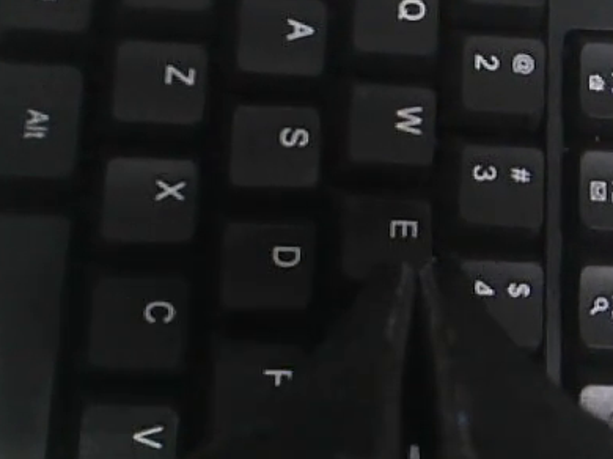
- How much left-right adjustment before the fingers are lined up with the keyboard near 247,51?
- Left by 3 cm
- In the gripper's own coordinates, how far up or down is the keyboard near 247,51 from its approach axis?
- Up by 4 cm
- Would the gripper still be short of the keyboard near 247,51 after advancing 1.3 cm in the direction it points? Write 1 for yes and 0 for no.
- 1
